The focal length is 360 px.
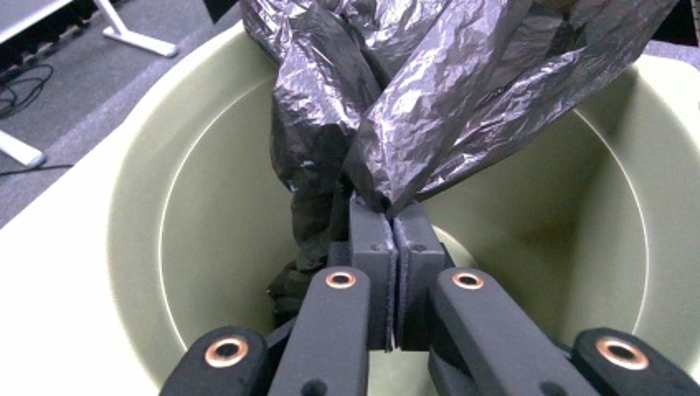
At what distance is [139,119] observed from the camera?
6.00 inches

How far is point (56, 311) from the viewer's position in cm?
31.6

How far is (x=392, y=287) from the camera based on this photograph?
8.2 centimetres

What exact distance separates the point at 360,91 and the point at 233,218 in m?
0.115

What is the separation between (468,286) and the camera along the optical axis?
2.71 inches

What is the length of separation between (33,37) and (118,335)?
98.86 inches

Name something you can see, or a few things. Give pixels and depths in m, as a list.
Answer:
- bag (430,91): 0.091 m
- bin (190,205): 0.175 m

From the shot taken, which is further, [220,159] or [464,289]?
[220,159]

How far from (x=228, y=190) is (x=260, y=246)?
42 mm

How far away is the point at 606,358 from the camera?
0.054m

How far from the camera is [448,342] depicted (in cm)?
6.9

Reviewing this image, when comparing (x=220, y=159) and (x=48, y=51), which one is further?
(x=48, y=51)

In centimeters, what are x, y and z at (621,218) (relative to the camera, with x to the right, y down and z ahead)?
(10.9, 0.8, 14.3)

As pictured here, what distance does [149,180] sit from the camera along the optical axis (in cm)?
15.4

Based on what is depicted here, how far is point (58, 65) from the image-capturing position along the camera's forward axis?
1.817m

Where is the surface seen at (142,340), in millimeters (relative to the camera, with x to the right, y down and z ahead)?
(-65, 45, 112)

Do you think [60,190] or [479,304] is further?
[60,190]

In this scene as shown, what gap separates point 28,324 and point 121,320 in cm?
29.9
